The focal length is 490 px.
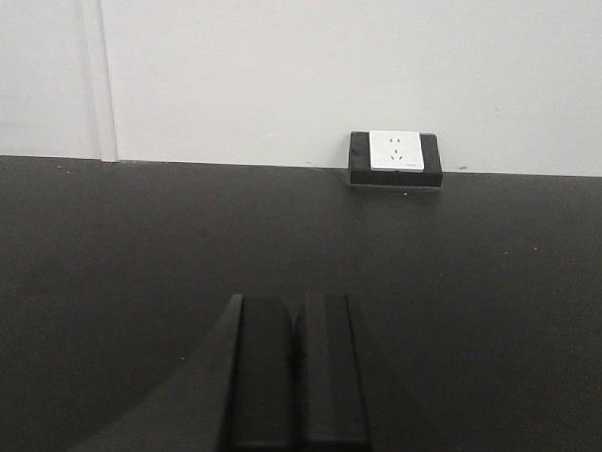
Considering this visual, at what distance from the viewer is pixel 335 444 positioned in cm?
7.5

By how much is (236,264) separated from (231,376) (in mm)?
448

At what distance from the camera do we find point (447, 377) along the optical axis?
37.8cm

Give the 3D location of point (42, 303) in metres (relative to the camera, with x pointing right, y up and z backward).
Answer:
(-0.236, -0.071, -0.450)

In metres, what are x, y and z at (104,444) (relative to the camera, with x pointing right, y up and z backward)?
(-0.026, -0.029, -0.067)

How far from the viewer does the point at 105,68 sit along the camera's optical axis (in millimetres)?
805

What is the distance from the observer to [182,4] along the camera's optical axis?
0.764 m

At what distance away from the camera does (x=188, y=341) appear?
0.407 meters

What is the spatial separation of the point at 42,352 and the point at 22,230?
0.257 m

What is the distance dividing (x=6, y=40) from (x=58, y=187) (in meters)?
0.282

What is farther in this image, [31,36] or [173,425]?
[31,36]

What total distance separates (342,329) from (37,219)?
0.624 metres

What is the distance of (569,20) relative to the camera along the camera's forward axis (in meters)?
0.755

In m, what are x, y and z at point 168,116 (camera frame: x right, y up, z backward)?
(-0.230, 0.190, -0.840)

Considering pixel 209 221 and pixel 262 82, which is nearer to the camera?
pixel 209 221

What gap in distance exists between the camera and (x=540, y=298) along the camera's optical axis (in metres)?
0.487

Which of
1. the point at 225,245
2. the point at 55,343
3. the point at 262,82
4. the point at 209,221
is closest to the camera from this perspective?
the point at 55,343

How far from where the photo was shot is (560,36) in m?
0.765

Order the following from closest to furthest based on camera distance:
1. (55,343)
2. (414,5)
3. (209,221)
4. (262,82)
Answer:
(55,343) < (209,221) < (414,5) < (262,82)

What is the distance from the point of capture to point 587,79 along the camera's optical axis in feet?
2.593

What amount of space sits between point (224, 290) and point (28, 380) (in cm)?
17.9

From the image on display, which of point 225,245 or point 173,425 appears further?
point 225,245
